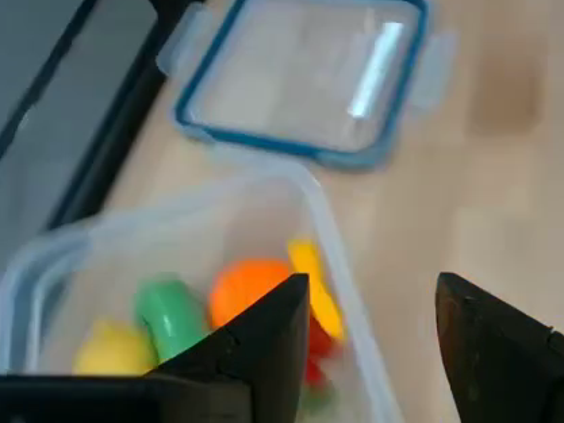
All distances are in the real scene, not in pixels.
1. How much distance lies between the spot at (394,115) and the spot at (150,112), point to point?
About 19.0 centimetres, straight-line.
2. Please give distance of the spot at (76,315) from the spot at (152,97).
It comes to 17.1 centimetres.
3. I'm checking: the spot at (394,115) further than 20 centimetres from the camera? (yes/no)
Yes.
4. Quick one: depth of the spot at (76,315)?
Approximately 29.2 centimetres.
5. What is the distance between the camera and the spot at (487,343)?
It's 7.2 centimetres away.
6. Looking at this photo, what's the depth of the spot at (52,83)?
It's 161.1 centimetres away.
